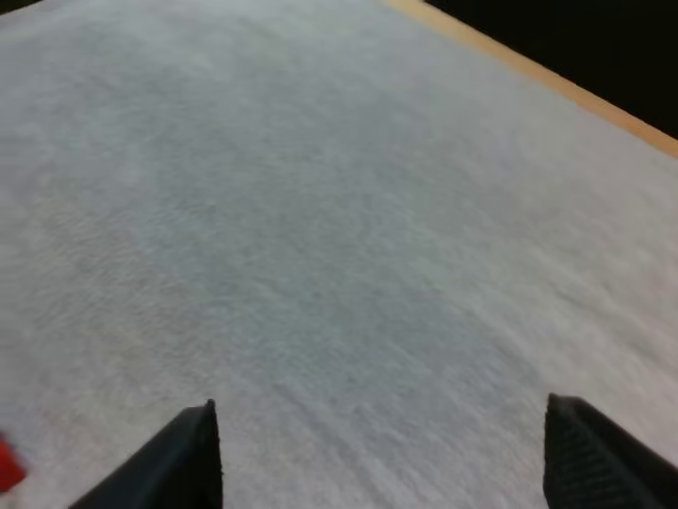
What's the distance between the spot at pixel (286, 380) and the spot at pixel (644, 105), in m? 0.748 meters
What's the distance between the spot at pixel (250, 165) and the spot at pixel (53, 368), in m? 0.240 meters
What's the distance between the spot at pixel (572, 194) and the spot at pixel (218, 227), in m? 0.320 meters
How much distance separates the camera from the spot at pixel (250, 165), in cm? 58.4 centimeters
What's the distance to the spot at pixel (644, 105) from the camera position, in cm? 94.3 centimeters
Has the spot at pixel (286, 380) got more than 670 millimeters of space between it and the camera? no
